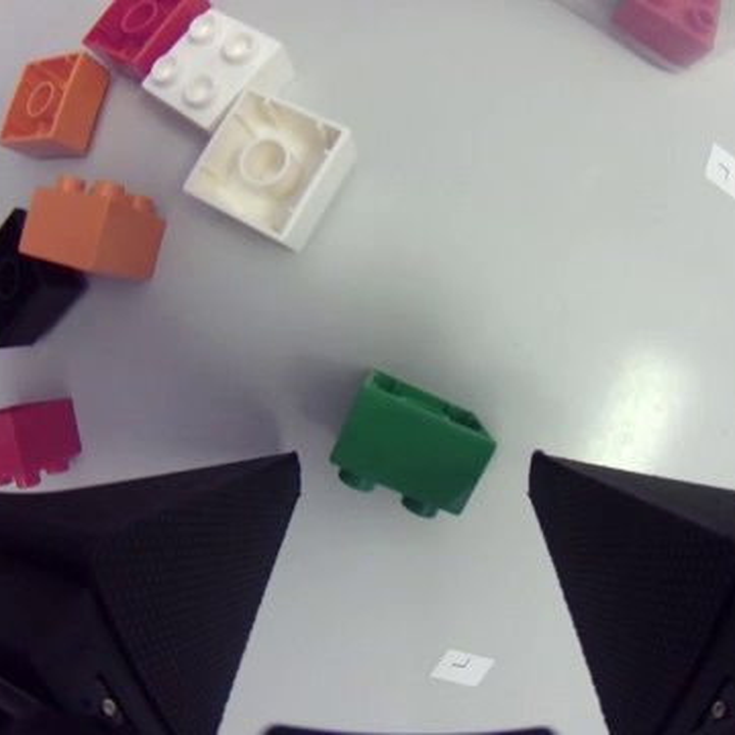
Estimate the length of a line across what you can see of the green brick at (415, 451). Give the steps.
True size ≈ 3.1 cm
Edge pixels: (345, 419), (477, 479)
Apparent size = √((477 - 345)² + (479 - 419)²) = 145 px
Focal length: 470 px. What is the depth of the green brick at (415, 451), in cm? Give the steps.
Depth = focal length · true size / apparent size = 470 · 3.1 / 145 = 10.0 cm
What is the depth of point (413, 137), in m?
0.12
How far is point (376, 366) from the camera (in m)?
0.13
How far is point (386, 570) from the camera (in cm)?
13.0
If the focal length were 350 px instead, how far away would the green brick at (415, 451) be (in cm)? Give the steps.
Depth = focal length · true size / apparent size = 350 · 3.1 / 145 = 7.5 cm
